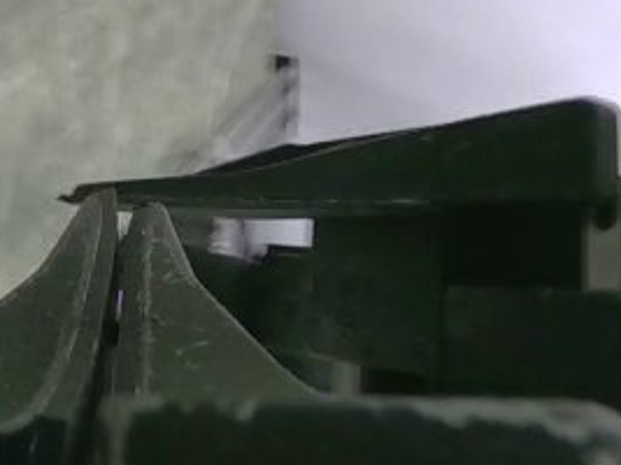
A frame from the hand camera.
- I'd like the distance from the camera to the spot at (357, 189). Reply in plain English.
- Depth: 0.209 m.
- What is the depth value of the spot at (338, 242)? Reply in plain English.
- Depth: 0.260 m.
- What depth would a depth sensor at the camera report for the spot at (236, 284)? Reply in plain English.
- The spot at (236, 284) sits about 0.286 m away.
- Determine whether the spot at (66, 345) is located at a distance greater than 0.2 m from the camera. Return a boolean.
- false
- Find the depth of the spot at (561, 308). Reply in plain English.
- The spot at (561, 308) sits about 0.208 m away.
- Is the spot at (347, 340) more in the foreground than the spot at (182, 10)? Return a boolean.
- true
